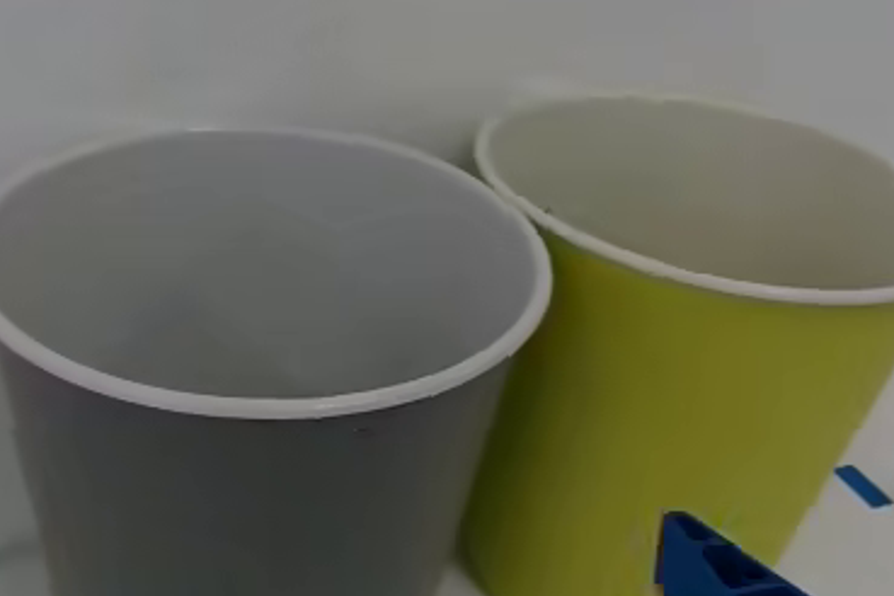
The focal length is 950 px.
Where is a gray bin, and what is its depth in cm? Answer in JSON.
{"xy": [248, 444], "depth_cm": 26.5}
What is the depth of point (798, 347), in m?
0.345
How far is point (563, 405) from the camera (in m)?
0.403
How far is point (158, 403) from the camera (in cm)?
25.9
